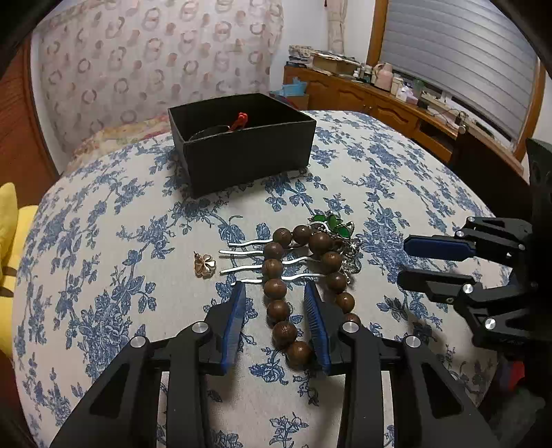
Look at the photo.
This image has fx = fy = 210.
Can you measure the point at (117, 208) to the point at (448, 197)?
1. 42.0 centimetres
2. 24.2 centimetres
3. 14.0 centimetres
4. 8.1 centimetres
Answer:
1. 42.0 centimetres
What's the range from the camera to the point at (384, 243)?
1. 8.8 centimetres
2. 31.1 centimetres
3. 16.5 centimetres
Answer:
3. 16.5 centimetres
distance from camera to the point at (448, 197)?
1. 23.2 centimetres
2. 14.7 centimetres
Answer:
1. 23.2 centimetres
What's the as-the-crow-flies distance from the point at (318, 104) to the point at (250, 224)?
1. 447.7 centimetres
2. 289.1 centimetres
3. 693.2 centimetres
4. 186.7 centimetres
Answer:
4. 186.7 centimetres
